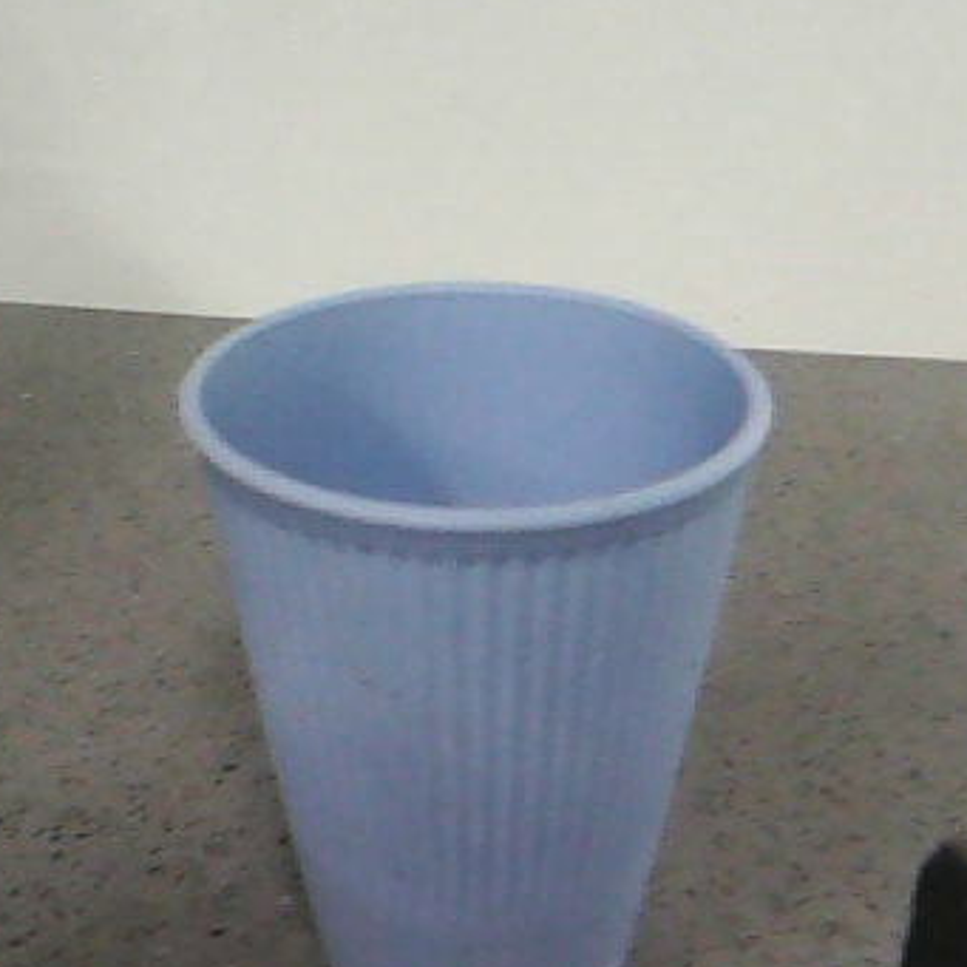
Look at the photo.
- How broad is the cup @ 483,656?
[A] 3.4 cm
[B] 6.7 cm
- B
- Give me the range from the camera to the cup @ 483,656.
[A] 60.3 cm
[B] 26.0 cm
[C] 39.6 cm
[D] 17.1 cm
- D
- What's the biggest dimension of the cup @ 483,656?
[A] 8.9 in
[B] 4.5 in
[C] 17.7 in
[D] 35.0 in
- B
